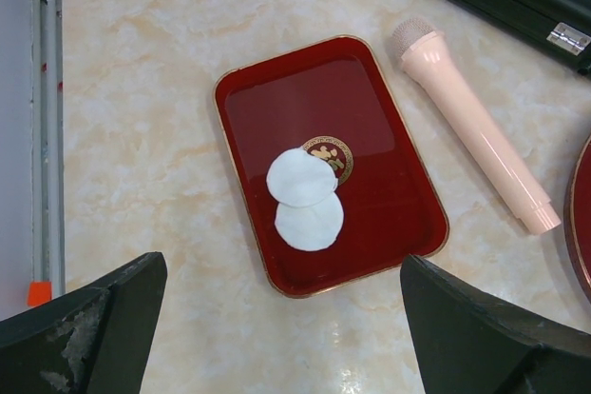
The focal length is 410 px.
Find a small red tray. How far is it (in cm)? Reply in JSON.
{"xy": [307, 99], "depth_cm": 42.3}
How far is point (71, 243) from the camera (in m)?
0.407
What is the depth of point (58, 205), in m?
0.444
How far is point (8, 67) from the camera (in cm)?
47.5
